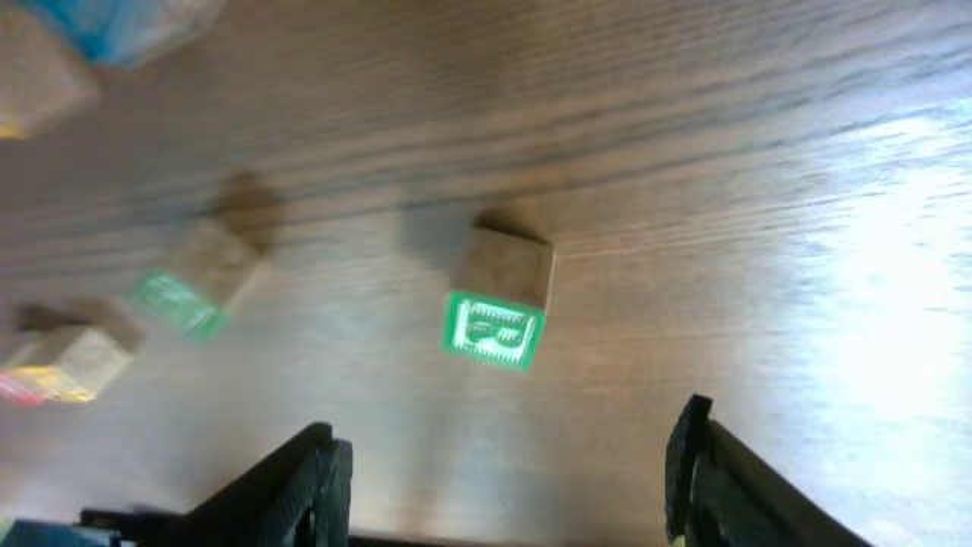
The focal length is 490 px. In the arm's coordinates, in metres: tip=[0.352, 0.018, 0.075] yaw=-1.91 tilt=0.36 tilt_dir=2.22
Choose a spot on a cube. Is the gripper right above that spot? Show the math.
Cube: at (501, 289)
Going straight down, the gripper lands at: (534, 217)
Gap right in the picture ≈ -0.007 m
Gap up in the picture ≈ -0.016 m
Picture right, in the arm's axes = (cos(yaw), sin(yaw)) = (cos(-1.91), sin(-1.91)) = (-0.333, -0.943)
Picture up, in the arm's axes = (-sin(yaw), cos(yaw)) = (0.943, -0.333)
Move = gap right × picture right + gap up × picture up = -0.007 × (-0.333, -0.943) + (-0.016) × (0.943, -0.333) = (-0.013, 0.012) m
Target = tip + move = (0.352, 0.018) + (-0.013, 0.012) = (0.339, 0.030) m
Distance to move = √((-0.013)² + 0.012²) = 0.018 m
Lined up (within 0.02 m)? 0.018 < 0.02, so yes
